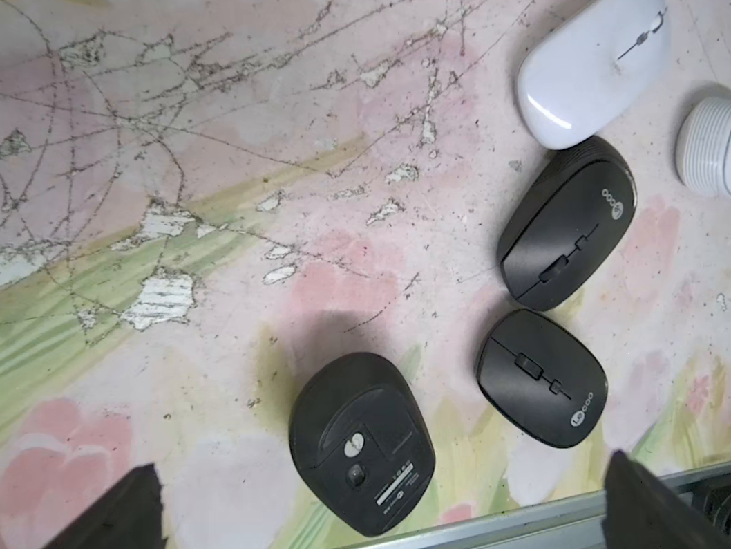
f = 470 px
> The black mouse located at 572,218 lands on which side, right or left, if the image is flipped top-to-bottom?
right
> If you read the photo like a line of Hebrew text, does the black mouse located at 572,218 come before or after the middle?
before
